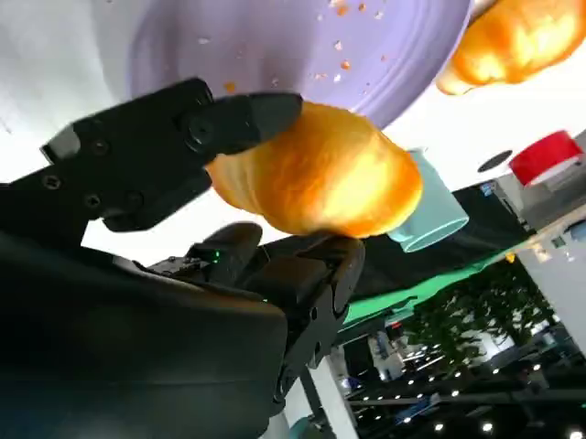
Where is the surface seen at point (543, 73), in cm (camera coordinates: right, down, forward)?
(25.8, -15.5, 36.7)

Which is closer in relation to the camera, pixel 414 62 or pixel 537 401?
pixel 414 62

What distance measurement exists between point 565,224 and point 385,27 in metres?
1.780

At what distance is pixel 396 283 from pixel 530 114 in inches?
16.78

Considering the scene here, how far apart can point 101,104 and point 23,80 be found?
3.4 cm

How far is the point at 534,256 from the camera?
2024 mm

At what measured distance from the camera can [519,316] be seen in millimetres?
3186

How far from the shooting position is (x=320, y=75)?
9.15 inches

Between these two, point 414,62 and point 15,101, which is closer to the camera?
point 15,101

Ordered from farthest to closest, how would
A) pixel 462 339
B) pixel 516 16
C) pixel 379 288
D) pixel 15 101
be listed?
1. pixel 462 339
2. pixel 379 288
3. pixel 516 16
4. pixel 15 101

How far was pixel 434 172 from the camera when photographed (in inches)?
15.73

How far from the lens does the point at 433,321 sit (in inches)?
140.66

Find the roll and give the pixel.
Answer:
(320,175)

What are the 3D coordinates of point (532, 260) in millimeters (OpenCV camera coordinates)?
(1367, 214, 2035)

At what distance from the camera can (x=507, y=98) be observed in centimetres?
38.4

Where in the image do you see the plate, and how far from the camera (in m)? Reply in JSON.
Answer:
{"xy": [301, 45], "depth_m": 0.204}

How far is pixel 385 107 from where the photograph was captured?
271 millimetres

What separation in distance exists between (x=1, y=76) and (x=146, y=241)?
21.0 centimetres

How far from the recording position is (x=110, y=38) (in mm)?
159
